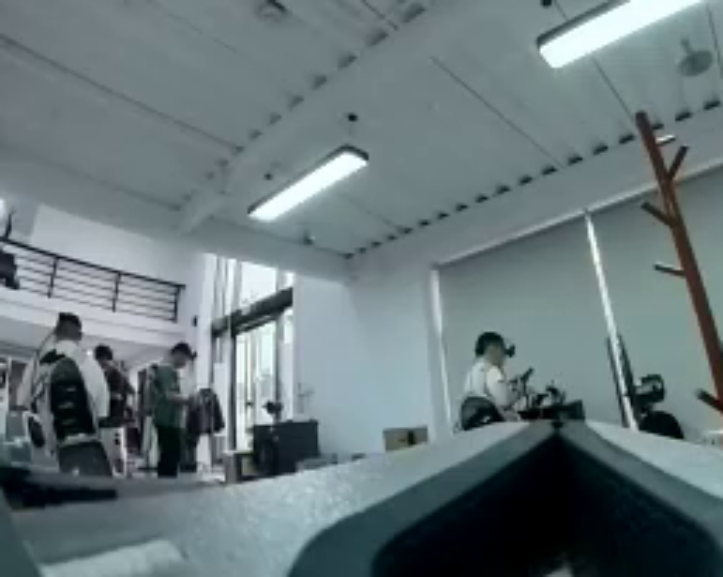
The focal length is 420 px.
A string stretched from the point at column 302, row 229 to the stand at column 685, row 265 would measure 394 cm.
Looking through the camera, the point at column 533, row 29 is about 181 cm away.
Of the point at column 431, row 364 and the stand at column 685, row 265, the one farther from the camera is the point at column 431, row 364.
